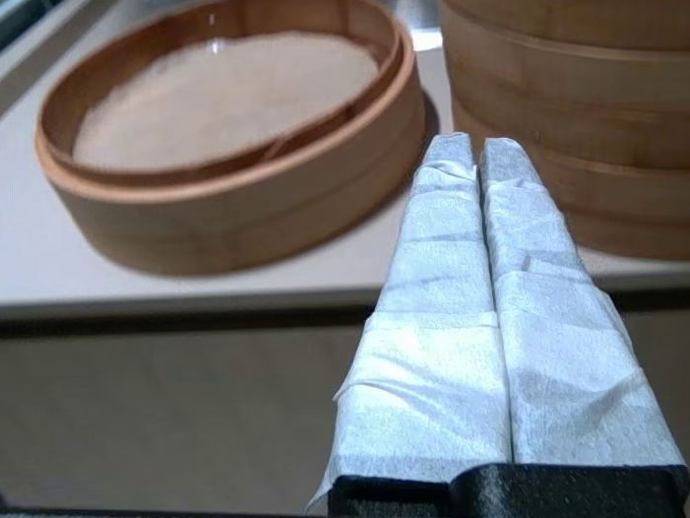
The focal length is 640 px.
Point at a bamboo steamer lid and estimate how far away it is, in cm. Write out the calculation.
Position in the image: (215, 216)
Opposite edges: (60, 198), (413, 63)
Size in the image = sqrt((413 - 60)^2 + (198 - 63)^2) = 378 px
Real size: about 23.3 cm
Depth = focal length * real size / size in the image = 640 * 23.3 / 378 = 39.4 cm
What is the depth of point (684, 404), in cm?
42.3
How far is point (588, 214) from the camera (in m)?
0.357
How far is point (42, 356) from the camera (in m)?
0.430
